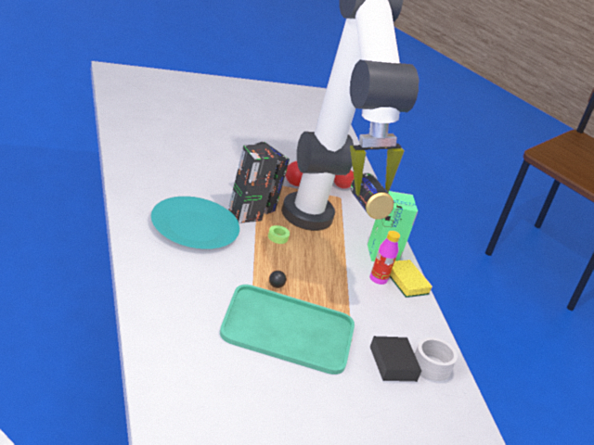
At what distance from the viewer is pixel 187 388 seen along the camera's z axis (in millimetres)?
2104

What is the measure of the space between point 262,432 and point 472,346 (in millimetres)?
1587

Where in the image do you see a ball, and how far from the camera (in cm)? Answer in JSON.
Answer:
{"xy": [277, 279], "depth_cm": 242.5}

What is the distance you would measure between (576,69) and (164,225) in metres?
3.132

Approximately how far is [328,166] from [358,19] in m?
0.416

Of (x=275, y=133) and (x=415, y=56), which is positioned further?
(x=415, y=56)

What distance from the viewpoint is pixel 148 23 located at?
196.78 inches

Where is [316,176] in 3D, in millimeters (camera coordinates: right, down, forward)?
(51, -117, 2629)

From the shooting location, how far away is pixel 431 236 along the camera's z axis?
400.5 centimetres

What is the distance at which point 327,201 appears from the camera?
2.700m

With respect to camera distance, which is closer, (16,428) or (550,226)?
(16,428)

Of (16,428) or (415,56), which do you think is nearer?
(16,428)

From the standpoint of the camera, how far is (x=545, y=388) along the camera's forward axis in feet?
11.142

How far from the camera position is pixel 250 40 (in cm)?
511.6

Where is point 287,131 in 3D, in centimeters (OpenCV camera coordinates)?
(-2.9, -27.6, 310.6)

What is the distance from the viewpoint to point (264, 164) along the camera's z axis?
8.390 feet

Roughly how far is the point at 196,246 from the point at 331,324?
0.386 m

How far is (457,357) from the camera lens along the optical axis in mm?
2320
